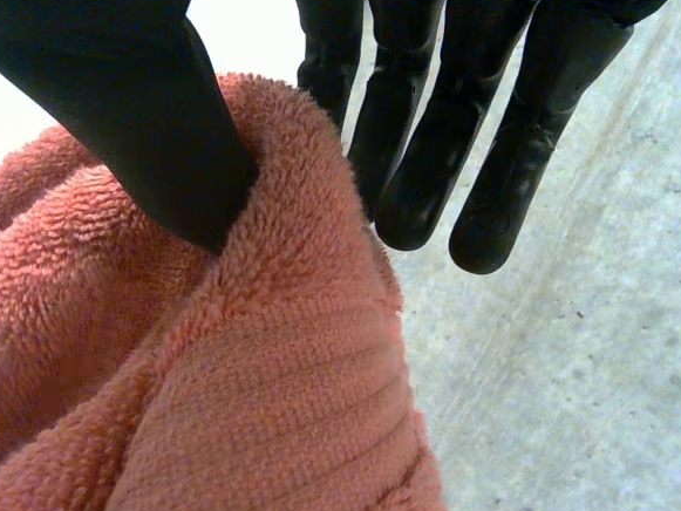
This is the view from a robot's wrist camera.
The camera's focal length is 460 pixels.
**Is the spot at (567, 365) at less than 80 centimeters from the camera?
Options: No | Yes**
Yes

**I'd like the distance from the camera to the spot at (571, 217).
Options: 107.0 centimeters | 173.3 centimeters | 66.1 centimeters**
66.1 centimeters

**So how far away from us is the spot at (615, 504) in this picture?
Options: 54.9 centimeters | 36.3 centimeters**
54.9 centimeters

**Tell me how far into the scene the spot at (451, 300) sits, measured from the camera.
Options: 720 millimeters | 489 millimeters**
720 millimeters

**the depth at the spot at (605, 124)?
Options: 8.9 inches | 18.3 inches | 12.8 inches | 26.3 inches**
26.3 inches

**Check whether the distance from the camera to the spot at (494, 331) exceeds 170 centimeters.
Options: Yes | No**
No

